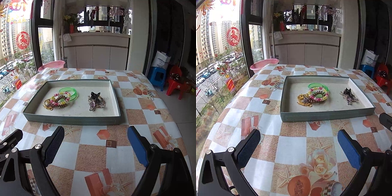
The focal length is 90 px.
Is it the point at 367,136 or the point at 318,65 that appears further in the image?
the point at 318,65

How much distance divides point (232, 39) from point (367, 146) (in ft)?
4.32

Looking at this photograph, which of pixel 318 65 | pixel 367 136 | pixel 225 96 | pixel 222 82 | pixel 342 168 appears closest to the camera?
pixel 342 168

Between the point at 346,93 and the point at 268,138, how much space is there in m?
0.29

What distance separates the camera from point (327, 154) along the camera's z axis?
0.519 feet

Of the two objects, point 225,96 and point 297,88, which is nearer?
point 297,88

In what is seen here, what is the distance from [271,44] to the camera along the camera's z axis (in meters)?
1.37

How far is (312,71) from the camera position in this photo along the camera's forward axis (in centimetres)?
50.8

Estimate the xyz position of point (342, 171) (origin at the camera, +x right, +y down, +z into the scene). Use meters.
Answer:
(0.093, 0.142, 0.122)

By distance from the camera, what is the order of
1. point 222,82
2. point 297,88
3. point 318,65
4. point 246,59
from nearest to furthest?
1. point 297,88
2. point 222,82
3. point 246,59
4. point 318,65

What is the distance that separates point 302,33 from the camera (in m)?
1.21

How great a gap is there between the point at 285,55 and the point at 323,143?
1560 millimetres

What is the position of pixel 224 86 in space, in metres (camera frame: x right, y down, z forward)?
(-0.724, -0.127, 0.762)

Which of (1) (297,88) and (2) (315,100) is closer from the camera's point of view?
(2) (315,100)

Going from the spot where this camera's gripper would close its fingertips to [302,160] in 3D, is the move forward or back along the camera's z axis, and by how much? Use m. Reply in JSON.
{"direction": "forward", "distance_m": 0.026}

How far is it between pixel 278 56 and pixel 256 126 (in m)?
1.45

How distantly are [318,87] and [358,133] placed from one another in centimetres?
19.5

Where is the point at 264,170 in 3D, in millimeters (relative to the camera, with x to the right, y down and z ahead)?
(-61, 141, 135)

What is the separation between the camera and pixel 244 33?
0.86 meters

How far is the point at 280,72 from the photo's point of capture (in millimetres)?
496

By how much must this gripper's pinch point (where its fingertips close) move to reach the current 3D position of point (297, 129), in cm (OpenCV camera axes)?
(0.0, 3.4, 8.9)

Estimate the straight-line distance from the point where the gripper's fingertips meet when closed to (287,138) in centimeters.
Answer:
8.8

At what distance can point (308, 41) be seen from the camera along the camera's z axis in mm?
1288

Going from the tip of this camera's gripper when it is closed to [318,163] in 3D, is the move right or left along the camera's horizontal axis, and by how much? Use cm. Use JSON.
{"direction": "right", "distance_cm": 4.0}

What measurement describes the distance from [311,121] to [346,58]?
4.841ft

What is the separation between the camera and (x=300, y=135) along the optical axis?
0.662 feet

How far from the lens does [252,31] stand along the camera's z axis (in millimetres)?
1019
